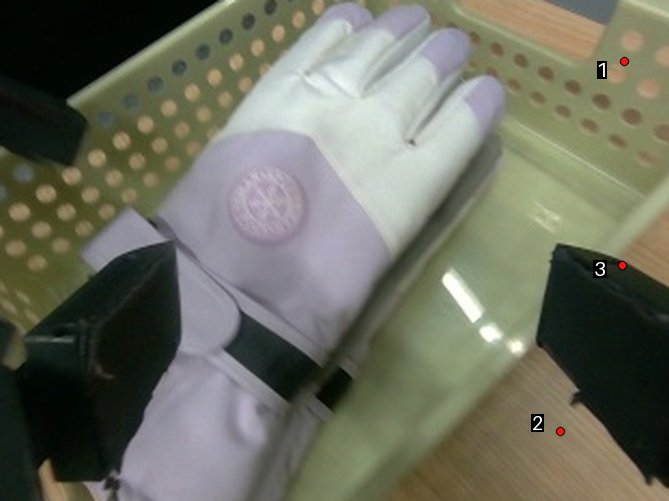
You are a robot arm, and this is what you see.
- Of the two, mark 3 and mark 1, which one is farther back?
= mark 1
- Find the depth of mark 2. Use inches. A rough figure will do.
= 7
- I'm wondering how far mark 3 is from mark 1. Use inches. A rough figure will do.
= 6
